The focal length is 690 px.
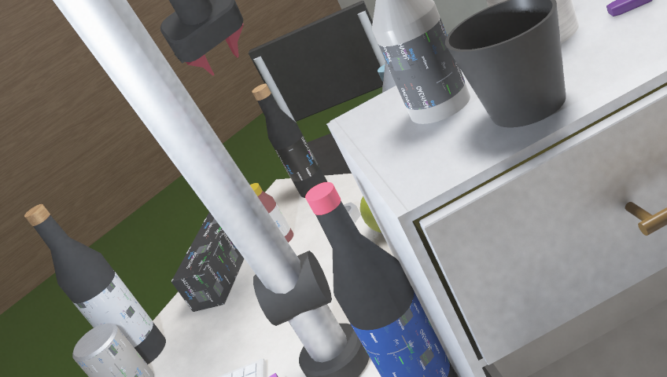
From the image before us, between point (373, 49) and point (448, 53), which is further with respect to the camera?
point (373, 49)

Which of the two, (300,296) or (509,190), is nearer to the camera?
(509,190)

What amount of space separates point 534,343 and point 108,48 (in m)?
0.515

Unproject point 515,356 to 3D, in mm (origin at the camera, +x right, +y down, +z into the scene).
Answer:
(193, 178, 732)

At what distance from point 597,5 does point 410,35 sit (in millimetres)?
219

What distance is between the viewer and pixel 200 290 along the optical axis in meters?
1.143

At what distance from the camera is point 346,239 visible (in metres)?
0.674

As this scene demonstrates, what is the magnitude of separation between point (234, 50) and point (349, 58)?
4.310ft

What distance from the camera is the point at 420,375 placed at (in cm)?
73.4

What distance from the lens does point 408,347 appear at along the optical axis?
71.6 centimetres

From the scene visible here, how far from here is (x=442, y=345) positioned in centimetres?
79.0

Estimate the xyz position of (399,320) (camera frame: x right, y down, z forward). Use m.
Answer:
(0.067, 0.134, 0.701)

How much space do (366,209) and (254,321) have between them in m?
0.247

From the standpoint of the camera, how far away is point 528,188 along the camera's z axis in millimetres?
511

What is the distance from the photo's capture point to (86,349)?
3.285 ft

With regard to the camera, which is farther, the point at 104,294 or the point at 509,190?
the point at 104,294

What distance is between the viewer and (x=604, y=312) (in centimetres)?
73.8
